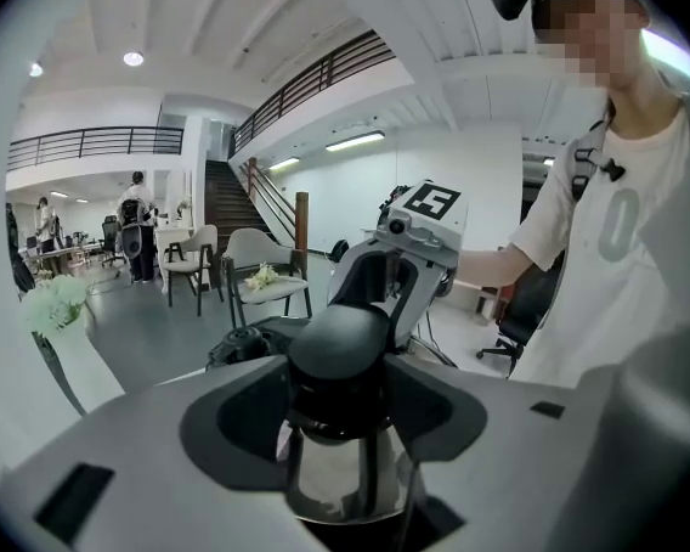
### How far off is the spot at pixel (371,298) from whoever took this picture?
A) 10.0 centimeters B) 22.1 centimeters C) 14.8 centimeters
B

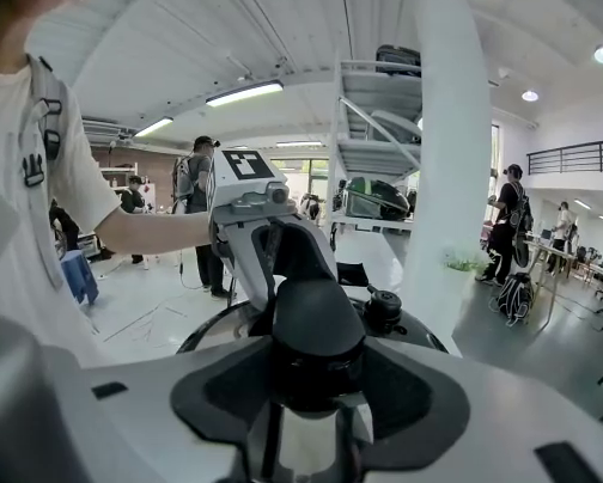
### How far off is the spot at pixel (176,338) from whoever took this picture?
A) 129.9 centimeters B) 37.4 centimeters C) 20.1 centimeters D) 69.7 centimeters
A

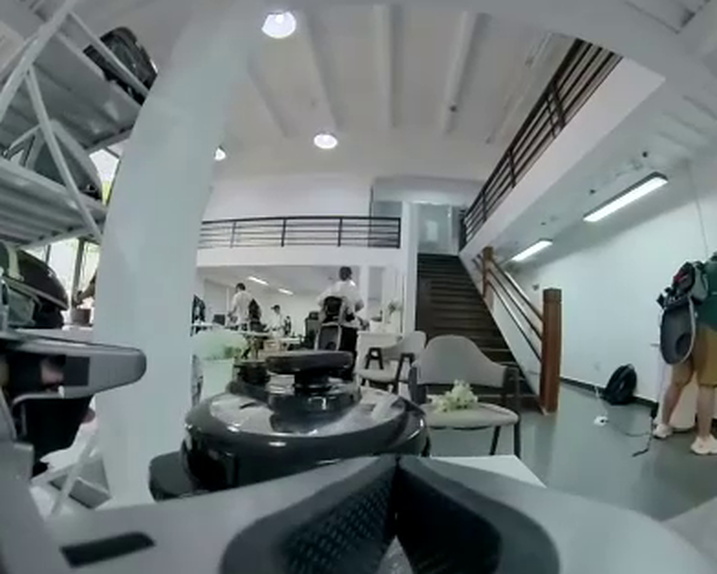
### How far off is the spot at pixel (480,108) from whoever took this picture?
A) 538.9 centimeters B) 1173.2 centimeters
A

